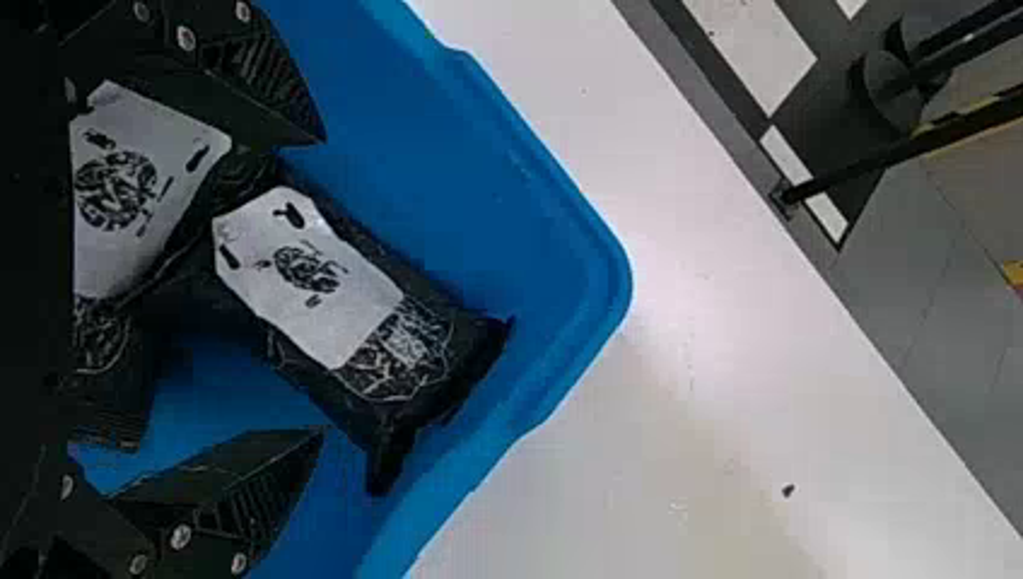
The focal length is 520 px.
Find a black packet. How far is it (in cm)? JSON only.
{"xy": [421, 343], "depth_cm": 19.9}
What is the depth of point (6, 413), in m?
0.082
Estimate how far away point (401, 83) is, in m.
0.204
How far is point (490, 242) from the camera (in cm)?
22.6
